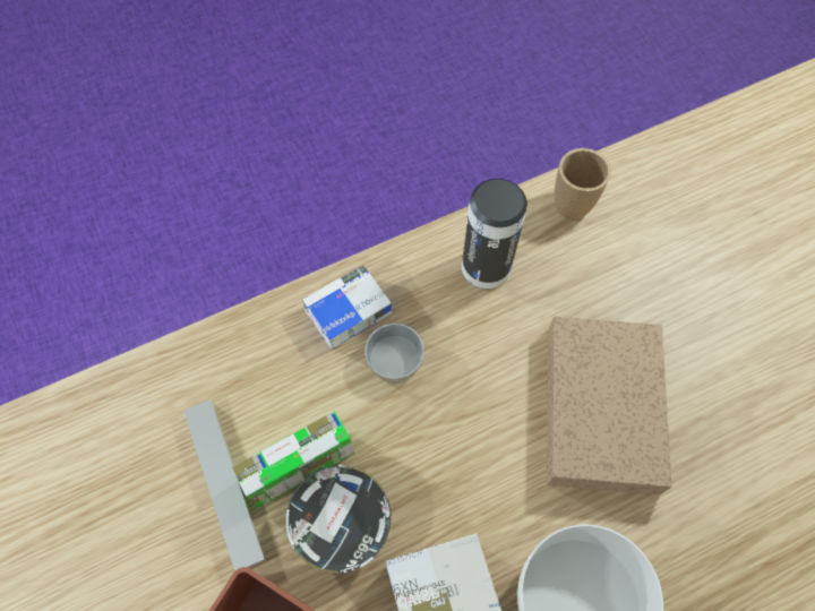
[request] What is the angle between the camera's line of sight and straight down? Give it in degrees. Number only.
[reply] 25
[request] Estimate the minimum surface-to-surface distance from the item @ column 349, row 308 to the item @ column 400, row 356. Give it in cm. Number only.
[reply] 1.5
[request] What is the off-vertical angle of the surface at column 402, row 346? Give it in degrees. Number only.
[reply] 90
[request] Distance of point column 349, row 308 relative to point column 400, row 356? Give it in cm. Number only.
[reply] 7.1
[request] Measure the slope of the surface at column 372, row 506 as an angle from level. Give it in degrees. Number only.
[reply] 43
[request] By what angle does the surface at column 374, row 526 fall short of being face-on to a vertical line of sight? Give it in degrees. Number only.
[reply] 42
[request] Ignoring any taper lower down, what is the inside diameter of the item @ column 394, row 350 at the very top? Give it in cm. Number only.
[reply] 5.6
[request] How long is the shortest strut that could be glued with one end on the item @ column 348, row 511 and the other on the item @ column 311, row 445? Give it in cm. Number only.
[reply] 0.4
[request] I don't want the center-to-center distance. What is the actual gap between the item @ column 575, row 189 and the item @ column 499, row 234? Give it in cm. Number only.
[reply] 7.4
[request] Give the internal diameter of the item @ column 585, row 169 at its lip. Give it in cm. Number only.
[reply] 4.7
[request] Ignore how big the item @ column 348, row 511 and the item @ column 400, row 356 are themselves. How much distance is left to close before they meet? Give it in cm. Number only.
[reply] 9.3
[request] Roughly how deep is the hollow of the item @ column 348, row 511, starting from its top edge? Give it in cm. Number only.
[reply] 2.8
